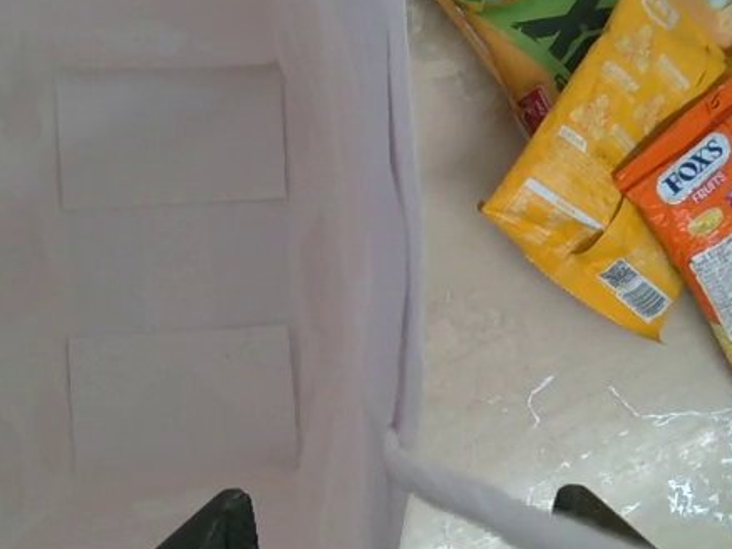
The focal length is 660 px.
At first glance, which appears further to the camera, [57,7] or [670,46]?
[57,7]

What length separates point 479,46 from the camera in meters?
0.332

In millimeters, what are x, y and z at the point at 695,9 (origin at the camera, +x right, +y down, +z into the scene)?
(162, -131, 316)

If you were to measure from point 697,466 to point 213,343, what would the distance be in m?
0.272

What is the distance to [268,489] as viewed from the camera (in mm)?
333

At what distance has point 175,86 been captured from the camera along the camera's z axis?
335mm

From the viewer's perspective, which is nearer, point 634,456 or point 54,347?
point 54,347

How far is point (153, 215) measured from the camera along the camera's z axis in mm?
332

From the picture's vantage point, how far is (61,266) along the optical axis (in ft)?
1.077

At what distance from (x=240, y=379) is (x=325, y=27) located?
0.185 meters

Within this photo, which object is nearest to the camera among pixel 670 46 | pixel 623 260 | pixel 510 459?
pixel 670 46

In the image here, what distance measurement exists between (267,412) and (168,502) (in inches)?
2.62

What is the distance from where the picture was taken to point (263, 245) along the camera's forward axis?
0.336 metres

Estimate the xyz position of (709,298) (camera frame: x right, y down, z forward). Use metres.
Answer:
(0.174, 0.012, 0.322)

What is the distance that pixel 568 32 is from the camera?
318mm

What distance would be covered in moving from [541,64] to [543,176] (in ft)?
0.215

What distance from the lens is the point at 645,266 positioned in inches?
12.79

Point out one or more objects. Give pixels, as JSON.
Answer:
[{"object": "thin white handle", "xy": [567, 543]}]
